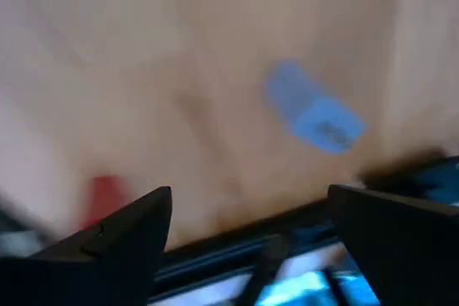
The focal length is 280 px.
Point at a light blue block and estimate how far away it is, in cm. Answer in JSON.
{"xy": [322, 121], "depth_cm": 16.0}
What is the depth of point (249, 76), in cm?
19.4
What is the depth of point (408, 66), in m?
0.212
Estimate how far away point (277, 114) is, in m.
0.219
